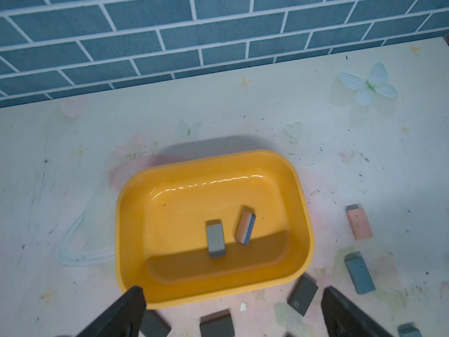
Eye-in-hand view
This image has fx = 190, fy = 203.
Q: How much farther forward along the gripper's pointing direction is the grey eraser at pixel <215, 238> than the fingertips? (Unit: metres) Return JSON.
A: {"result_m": 0.147}
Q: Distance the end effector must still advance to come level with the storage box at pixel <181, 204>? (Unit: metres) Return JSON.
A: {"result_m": 0.186}
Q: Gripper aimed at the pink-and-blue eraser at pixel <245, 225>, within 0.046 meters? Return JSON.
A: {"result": false}
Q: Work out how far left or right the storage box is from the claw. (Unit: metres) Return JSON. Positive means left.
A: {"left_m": 0.086}
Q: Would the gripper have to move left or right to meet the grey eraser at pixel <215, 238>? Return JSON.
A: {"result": "left"}
